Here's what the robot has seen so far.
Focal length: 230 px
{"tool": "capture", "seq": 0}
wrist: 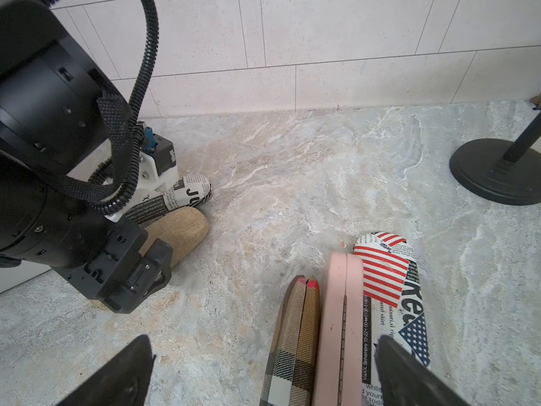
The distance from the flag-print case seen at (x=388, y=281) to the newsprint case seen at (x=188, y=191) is 277 mm.
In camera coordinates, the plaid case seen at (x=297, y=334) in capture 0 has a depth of 185 mm.
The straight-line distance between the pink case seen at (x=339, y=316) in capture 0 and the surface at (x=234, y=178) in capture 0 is 274 mm.
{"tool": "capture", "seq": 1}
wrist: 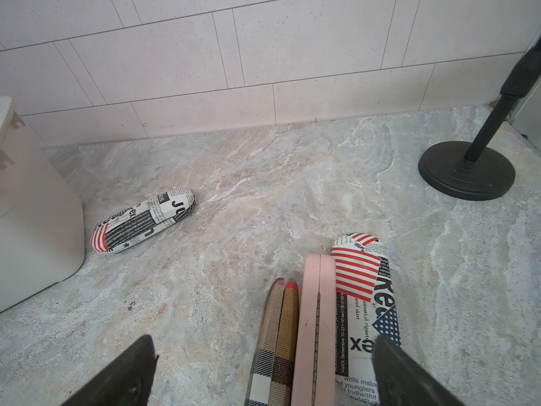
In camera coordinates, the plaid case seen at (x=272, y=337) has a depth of 192 mm.
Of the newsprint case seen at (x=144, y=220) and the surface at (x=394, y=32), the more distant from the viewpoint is the surface at (x=394, y=32).
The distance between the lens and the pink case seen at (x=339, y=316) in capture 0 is 182 mm.
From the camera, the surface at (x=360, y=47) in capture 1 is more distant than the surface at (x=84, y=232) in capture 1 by 65 mm.
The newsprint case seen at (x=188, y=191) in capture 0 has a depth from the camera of 334 mm.
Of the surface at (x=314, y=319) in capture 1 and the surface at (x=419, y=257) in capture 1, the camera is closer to the surface at (x=314, y=319) in capture 1.
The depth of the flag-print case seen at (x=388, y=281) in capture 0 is 229 mm.
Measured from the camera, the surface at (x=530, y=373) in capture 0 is 207 mm away.
